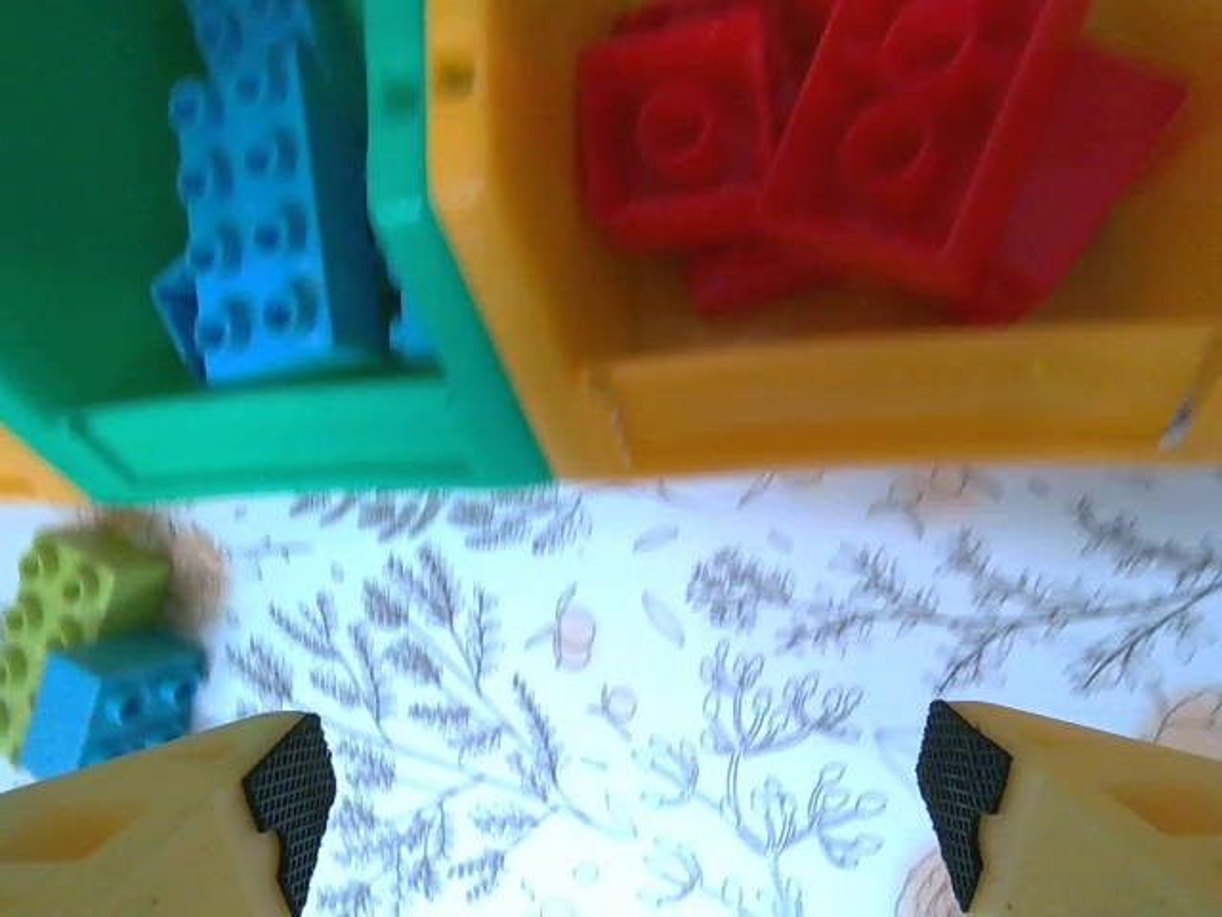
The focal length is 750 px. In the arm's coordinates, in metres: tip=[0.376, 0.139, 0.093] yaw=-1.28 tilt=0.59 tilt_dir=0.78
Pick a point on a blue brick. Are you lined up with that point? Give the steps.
Blue brick: pixel (281, 256)
Spot straight below the gripper: (728, 640)
Offset right in the picture ≈ -0.078 m
Offset up in the picture ≈ 0.081 m
Picture right, in the arm's axes = (cos(yaw), sin(yaw)) = (cos(-1.28), sin(-1.28)) = (0.287, -0.958)
Picture up, in the arm's axes = (-sin(yaw), cos(yaw)) = (0.958, 0.287)
Move = offset right · picture right + offset up · picture up = -0.078 · (0.287, -0.958) + 0.081 · (0.958, 0.287) = (0.055, 0.098) m
New position = tip + move = (0.376, 0.139) + (0.055, 0.098) = (0.431, 0.237) m
Length of the move = √(0.055² + 0.098²) = 0.112 m
Lined up (within 0.02 m)? 0.112 ≥ 0.02, so no
